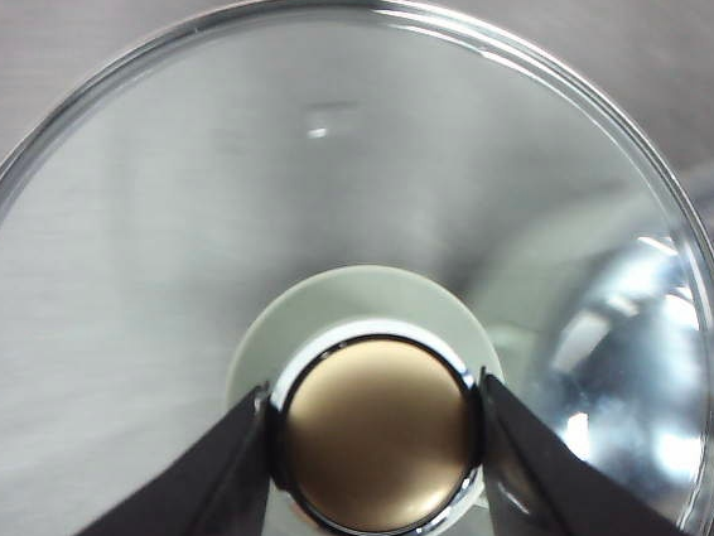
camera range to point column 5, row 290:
0.340 meters
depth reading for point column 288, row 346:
0.137 meters
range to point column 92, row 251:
0.346 meters
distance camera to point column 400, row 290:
0.144 meters
